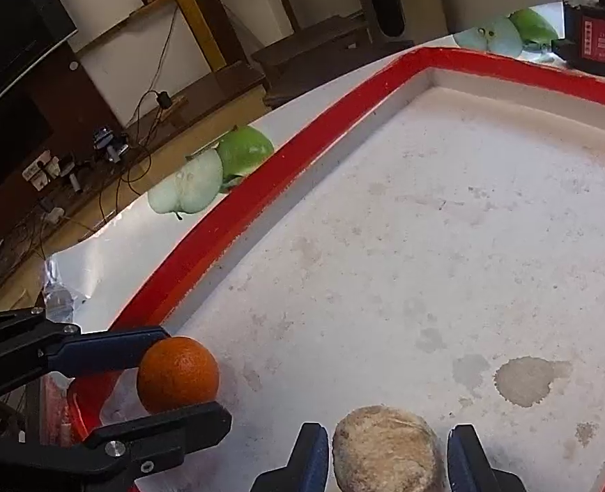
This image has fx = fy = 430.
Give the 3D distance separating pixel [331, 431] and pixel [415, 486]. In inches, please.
2.0 inches

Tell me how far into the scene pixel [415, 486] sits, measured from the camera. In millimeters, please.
99 millimeters

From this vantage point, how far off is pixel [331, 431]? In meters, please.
0.147 meters

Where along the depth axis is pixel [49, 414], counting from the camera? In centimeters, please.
18.6 centimeters

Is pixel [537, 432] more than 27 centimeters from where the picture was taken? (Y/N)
N

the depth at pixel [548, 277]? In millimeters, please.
153 millimeters

